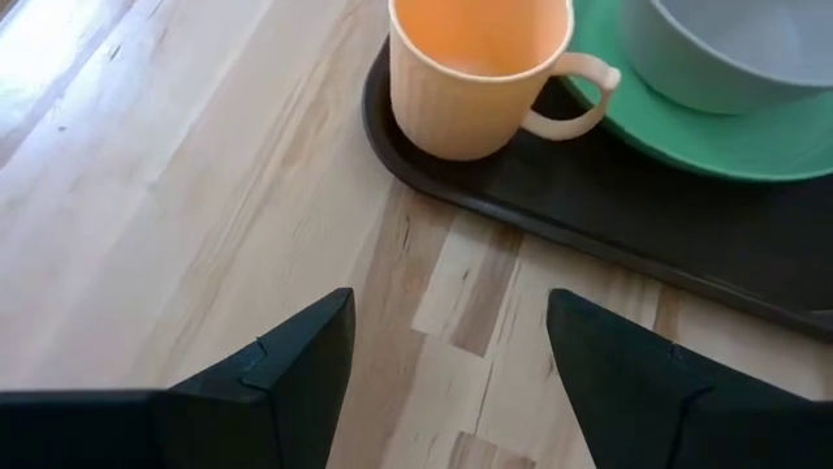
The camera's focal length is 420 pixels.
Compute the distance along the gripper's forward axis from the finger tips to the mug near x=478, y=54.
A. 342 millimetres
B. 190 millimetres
B
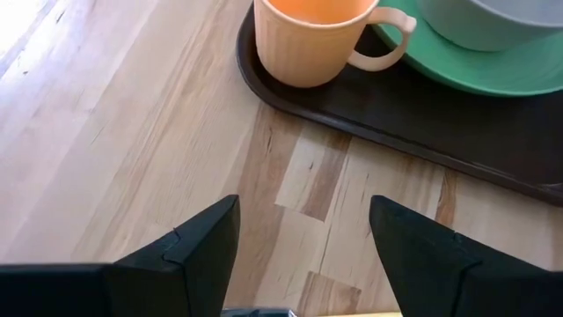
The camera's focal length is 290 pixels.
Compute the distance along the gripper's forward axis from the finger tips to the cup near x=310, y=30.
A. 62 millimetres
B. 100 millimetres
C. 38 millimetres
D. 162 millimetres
B
